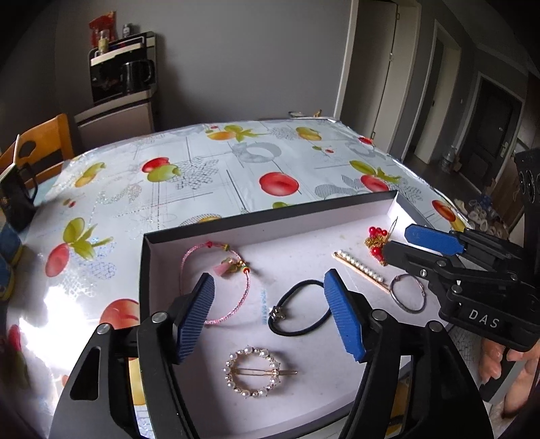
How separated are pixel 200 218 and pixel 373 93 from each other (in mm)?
2375

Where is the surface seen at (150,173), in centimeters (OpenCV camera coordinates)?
(-19.5, -8.1, 29.0)

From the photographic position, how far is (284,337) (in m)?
0.142

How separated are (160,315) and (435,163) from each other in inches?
149.46

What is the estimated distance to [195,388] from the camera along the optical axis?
106 mm

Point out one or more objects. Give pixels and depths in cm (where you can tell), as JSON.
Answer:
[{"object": "pink cord bracelet", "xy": [243, 294]}, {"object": "black hair tie", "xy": [300, 311]}, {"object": "pearl bar clip", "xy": [363, 268], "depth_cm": 18.7}, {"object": "white floor", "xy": [304, 236], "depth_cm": 21.6}, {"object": "fruit-print cloth", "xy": [203, 176], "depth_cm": 29.0}, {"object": "silver bangle", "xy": [407, 292]}]

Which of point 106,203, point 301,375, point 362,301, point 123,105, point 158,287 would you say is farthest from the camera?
point 123,105

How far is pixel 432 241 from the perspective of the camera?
0.140 metres

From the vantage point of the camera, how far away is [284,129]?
453 millimetres

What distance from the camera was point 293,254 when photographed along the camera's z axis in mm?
199

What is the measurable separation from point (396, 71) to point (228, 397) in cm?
250.7

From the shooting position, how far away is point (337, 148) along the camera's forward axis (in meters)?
0.404

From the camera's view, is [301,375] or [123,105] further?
[123,105]

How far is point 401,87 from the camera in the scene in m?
1.460

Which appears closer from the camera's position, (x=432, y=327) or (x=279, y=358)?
(x=432, y=327)

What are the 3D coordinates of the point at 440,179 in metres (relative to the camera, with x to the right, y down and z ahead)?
(2.365, -0.612, 2.119)

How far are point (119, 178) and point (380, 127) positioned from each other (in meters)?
2.451

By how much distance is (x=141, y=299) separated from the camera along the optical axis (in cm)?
11.5
